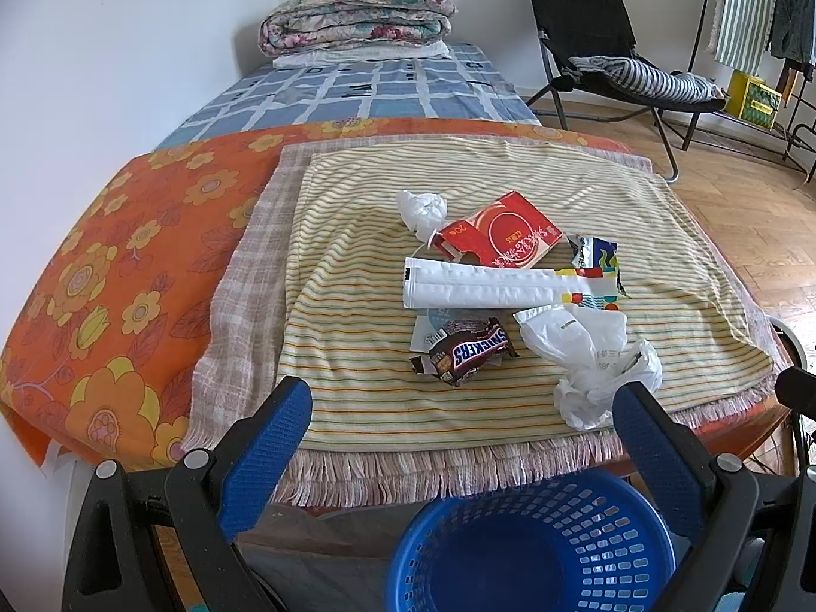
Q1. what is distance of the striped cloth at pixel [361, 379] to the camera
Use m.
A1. 0.283

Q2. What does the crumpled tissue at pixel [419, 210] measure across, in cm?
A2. 5.2

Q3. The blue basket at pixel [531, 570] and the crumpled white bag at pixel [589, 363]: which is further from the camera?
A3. blue basket

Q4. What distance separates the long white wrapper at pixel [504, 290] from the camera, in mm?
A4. 307

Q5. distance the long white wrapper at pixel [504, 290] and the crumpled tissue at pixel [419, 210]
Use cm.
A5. 14.3

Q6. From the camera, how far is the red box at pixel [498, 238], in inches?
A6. 14.3

